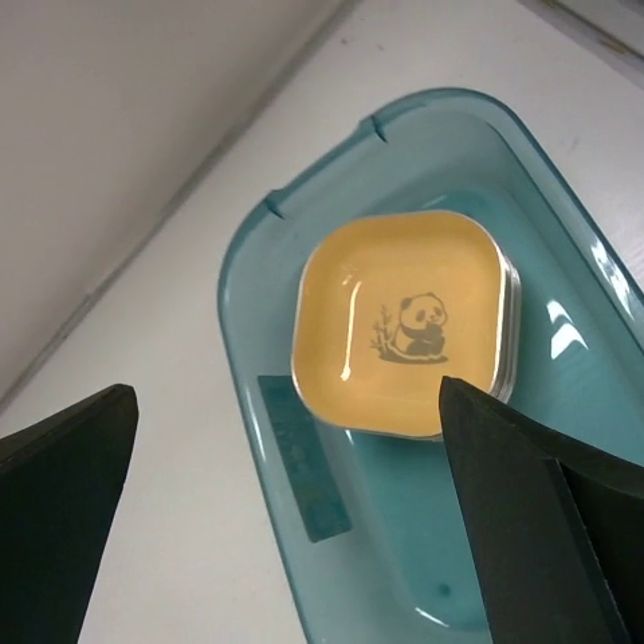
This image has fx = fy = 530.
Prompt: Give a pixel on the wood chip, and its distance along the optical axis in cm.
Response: I can't spot any wood chip.

